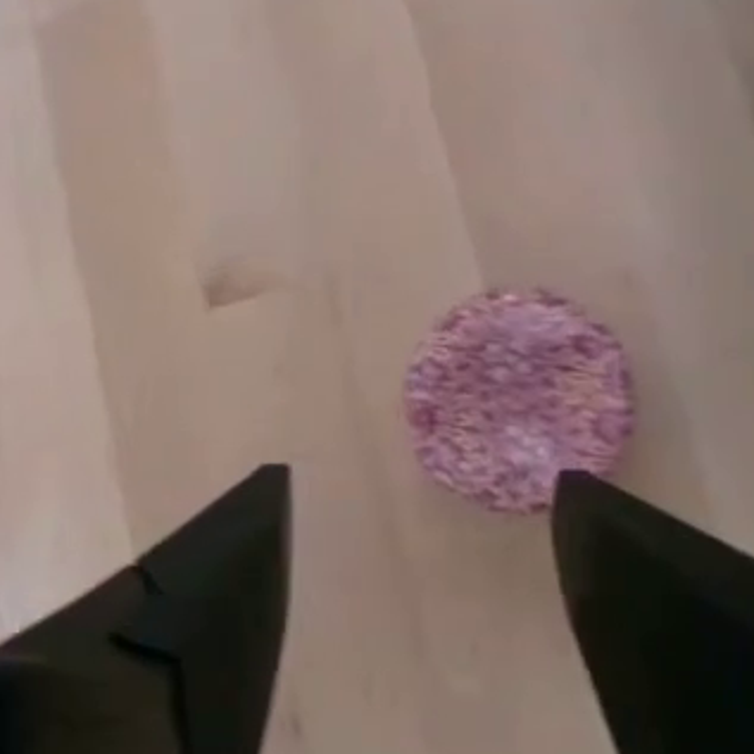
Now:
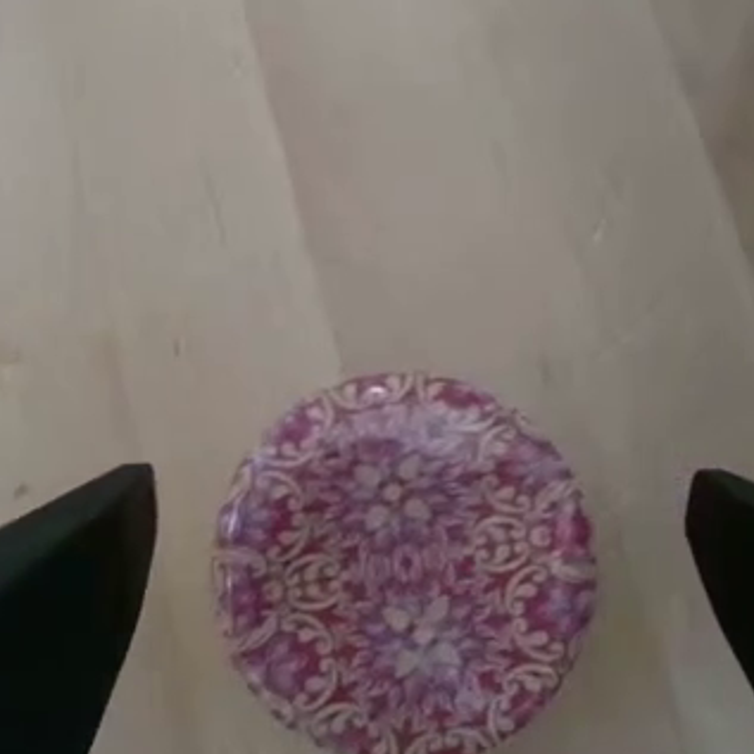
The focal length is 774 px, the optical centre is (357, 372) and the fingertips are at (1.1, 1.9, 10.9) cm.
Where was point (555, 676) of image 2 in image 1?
[607, 464]
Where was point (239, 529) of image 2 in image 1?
[418, 380]
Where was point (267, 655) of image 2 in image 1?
[436, 450]
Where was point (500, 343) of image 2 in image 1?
[591, 257]
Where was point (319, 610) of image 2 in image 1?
[466, 426]
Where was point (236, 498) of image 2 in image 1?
[417, 362]
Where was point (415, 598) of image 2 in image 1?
[523, 419]
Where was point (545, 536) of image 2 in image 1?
[603, 383]
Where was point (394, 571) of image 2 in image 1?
[510, 404]
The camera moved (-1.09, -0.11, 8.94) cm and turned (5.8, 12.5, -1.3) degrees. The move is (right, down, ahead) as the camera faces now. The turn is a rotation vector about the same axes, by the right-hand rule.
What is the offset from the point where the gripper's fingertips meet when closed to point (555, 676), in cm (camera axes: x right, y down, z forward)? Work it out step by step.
Same point in image 1: (607, 464)
Lens distortion: small
With the camera's turn undone = (607, 464) rotated by (-5.8, -12.5, 1.3) degrees = (430, 543)
Disparity in y = 543 - 676 = -133 px
Pixels from centre = 543 - 372 = 171 px
Depth = (focal length * move down - pixels from centre * move ahead) / disparity = (774 * (-0.11) - 171 * 8.94) / (-133) = (-85.14 - 1528.74) / (-133) = -1613.88 / (-133) = 12.1 cm
Right of the camera = (x - centre x) * depth / focal length = (555 - 357) * 12.1 / 774 = 3.1 cm
Down from the camera = (y - centre y) * depth / focal length = (676 - 372) * 12.1 / 774 = 4.8 cm
Offset = (right, down, depth) - fingertips = (3.1, 4.8, 12.1) - (1.1, 1.9, 10.9) = (2.0, 2.9, 1.2) cm
Between the fingers? no
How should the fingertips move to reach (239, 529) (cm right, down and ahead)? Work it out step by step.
Same point in image 1: (418, 380)
Lens distortion: small
With the camera's turn undone = (418, 380) rotated by (-5.8, -12.5, 1.3) degrees = (247, 459)
Disparity in y = 459 - 529 = -70 px
Pixels from centre = 459 - 372 = 87 px
Depth = (focal length * move down - pixels from centre * move ahead) / disparity = (774 * (-0.11) - 87 * 8.94) / (-70) = (-85.14 - 777.78) / (-70) = -862.92 / (-70) = 12.3 cm
Right of the camera = (x - centre x) * depth / focal length = (239 - 357) * 12.3 / 774 = -1.9 cm
Down from the camera = (y - centre y) * depth / focal length = (529 - 372) * 12.3 / 774 = 2.5 cm
Offset = (right, down, depth) - fingertips = (-1.9, 2.5, 12.3) - (1.1, 1.9, 10.9) = (-3.0, 0.6, 1.4) cm
Between the fingers? maybe
